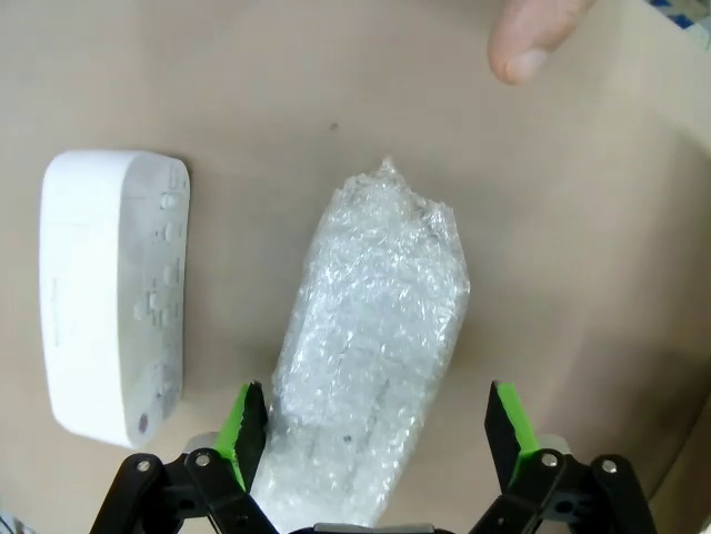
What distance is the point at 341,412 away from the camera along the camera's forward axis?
0.13 metres

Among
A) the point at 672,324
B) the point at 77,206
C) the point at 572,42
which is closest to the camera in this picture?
the point at 77,206

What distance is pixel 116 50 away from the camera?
0.19 metres

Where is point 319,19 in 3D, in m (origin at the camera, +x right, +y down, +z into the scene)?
(-0.020, -0.138, 0.185)

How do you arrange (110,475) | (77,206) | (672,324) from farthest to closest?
(110,475) > (672,324) > (77,206)

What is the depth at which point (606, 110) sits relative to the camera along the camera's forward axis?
0.19 meters

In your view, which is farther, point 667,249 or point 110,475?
point 110,475

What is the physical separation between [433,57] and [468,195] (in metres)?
0.08

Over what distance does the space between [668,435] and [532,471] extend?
0.24 meters

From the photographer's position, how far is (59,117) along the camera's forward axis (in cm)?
19.4

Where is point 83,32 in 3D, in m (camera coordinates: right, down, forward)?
(-0.178, -0.160, 0.185)

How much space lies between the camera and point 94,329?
0.14 m

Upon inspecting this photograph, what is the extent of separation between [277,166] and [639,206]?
8.20 inches

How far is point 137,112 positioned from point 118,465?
231 millimetres

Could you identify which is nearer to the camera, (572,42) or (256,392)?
(256,392)

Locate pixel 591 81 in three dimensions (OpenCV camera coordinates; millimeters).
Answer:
(136, -113, 186)

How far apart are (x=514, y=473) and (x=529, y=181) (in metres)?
0.15

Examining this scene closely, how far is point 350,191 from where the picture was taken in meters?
0.13

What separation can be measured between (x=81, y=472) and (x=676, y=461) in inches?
18.04

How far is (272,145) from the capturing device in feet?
0.64

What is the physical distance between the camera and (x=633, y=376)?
0.21m

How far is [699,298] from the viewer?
0.20 meters
